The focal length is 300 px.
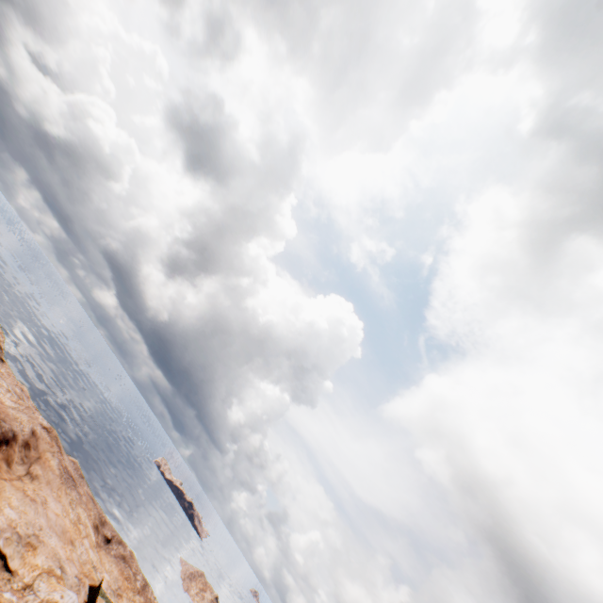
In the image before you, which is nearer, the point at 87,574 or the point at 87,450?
the point at 87,574

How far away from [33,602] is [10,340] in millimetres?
77673

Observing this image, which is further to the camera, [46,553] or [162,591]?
[162,591]

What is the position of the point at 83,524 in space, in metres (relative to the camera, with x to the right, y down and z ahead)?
(-21.47, 21.93, 29.67)

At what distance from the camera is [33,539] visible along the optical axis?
2114 centimetres

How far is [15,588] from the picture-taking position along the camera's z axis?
59.2 ft

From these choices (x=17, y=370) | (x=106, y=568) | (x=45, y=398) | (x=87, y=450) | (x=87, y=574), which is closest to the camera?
(x=87, y=574)

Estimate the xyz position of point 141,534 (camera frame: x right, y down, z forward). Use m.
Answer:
(-40.98, 59.84, 77.38)

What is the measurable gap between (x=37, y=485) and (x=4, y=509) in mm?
6317

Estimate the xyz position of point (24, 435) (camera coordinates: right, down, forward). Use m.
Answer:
(-23.17, 11.25, 25.27)

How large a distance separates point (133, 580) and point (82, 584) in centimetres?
1872

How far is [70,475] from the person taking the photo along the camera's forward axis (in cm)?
3173

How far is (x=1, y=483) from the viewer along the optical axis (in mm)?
20953

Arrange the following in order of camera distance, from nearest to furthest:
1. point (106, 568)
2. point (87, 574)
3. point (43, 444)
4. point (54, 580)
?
point (54, 580) < point (87, 574) < point (43, 444) < point (106, 568)

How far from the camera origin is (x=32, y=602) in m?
17.9

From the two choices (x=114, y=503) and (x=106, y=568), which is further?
(x=114, y=503)

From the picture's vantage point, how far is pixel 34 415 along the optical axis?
2802 cm

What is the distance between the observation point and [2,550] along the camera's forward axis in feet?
60.8

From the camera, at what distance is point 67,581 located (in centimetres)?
2261

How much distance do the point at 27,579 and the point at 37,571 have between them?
101cm

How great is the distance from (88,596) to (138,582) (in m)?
17.6

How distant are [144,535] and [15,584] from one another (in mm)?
78716

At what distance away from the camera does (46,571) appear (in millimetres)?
20609
